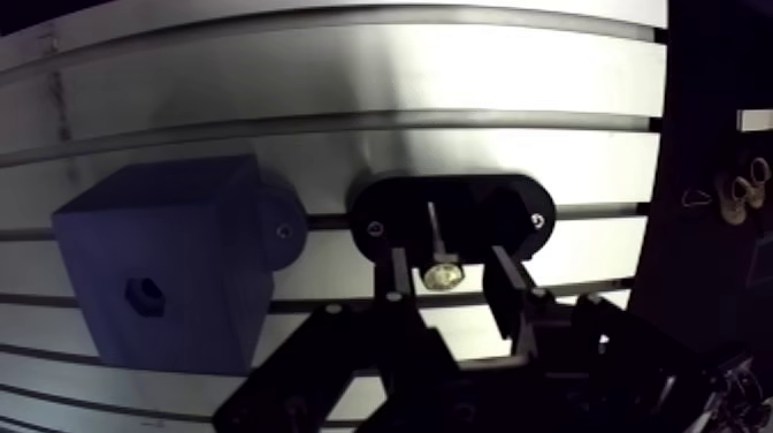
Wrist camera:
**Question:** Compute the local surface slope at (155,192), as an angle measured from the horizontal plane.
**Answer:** 90 degrees.

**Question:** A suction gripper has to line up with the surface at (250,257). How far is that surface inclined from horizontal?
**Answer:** 90 degrees.

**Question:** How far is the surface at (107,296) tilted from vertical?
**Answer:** 89 degrees.

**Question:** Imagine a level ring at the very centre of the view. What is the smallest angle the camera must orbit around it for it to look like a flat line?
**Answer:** 68 degrees.

